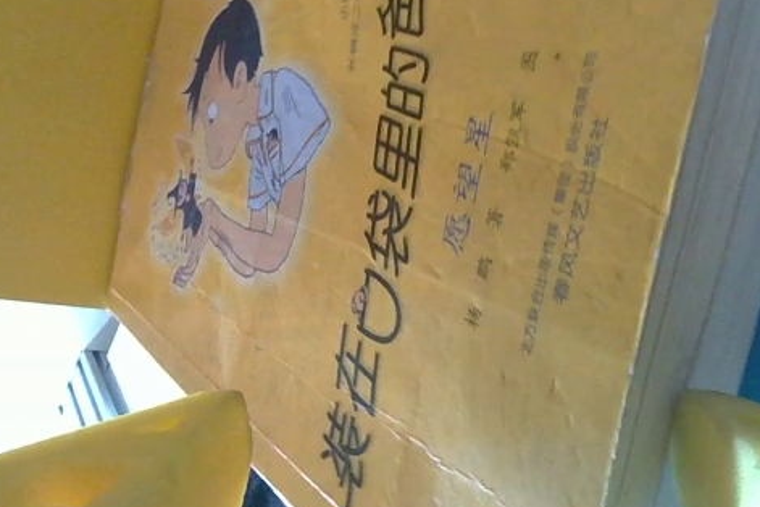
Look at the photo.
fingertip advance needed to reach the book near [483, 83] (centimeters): 3.6
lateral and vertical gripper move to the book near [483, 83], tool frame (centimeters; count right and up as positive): [0.4, 4.1]
